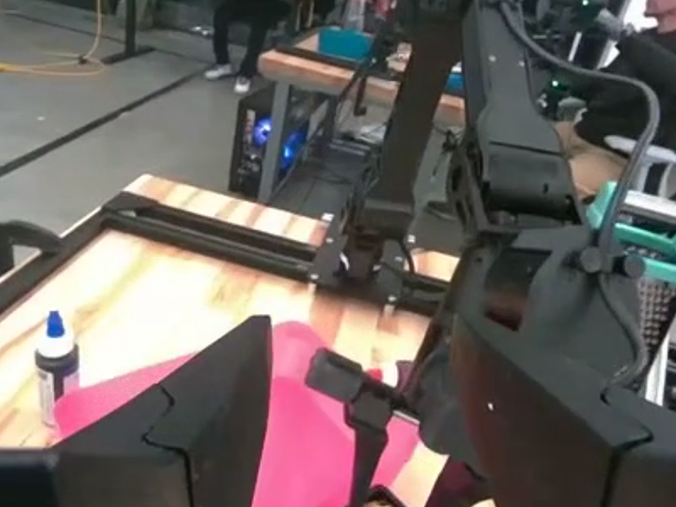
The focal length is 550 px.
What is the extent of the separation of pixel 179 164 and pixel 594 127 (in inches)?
85.14

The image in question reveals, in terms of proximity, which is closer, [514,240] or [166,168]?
[514,240]

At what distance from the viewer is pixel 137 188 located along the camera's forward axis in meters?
0.90

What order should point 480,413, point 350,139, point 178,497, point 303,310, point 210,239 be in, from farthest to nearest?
point 350,139 > point 210,239 > point 303,310 > point 480,413 > point 178,497

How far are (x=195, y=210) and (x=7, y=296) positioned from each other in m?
0.33

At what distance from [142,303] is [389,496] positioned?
0.38 metres

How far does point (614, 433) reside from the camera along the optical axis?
0.06 metres

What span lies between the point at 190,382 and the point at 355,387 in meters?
0.29

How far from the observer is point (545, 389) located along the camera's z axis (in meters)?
0.07

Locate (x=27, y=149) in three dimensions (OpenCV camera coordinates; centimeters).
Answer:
(-171.7, -57.5, 294.1)

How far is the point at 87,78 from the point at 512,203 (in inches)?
179.42

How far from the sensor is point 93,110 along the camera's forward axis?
3.61m

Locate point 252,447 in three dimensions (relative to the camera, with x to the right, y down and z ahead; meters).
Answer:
(-0.013, 0.030, 0.086)

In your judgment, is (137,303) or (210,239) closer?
(137,303)

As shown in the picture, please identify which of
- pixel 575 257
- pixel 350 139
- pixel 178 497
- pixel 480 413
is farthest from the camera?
pixel 350 139

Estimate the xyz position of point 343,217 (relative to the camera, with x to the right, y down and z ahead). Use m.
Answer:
(0.007, -0.049, 0.738)

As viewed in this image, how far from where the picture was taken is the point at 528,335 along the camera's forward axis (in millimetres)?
277

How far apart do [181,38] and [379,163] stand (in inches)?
213.53

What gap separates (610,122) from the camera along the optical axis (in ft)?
7.60

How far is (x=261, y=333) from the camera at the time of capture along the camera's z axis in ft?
0.31

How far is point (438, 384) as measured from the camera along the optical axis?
0.34 metres

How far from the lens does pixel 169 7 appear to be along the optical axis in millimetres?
5228

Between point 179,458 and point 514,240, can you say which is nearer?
point 179,458
